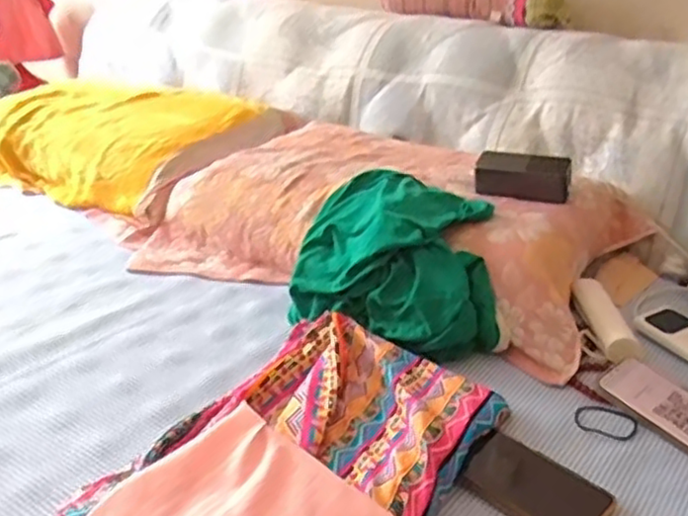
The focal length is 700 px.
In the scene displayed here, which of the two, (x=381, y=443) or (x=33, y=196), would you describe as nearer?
(x=381, y=443)

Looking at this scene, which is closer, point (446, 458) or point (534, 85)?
point (446, 458)

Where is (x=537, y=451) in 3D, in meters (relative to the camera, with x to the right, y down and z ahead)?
(0.186, 0.186, 0.648)

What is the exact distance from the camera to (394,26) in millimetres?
1371

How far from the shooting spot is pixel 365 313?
0.830 m

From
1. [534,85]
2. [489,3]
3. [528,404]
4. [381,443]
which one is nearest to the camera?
[381,443]

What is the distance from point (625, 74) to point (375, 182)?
466mm

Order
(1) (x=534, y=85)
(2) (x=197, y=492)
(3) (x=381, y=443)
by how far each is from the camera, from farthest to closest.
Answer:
(1) (x=534, y=85) → (3) (x=381, y=443) → (2) (x=197, y=492)

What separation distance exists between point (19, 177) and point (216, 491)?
990mm

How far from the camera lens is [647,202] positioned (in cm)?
102.6

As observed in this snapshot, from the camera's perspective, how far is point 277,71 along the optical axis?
146.9 cm

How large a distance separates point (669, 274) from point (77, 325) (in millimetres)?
806

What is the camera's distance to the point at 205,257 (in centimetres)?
106.8

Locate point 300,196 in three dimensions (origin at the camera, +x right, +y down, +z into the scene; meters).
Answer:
(-0.060, -0.089, 1.032)

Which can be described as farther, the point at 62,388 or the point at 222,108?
the point at 222,108

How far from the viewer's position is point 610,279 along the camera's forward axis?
988mm

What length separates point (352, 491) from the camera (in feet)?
1.848

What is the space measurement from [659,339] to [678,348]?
2.6 centimetres

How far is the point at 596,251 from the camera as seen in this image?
988mm

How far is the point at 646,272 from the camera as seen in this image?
987 mm

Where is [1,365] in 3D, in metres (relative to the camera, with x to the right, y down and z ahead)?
(-0.363, 0.116, 0.800)

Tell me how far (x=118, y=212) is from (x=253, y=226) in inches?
11.24

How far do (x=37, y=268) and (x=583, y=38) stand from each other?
0.937 meters
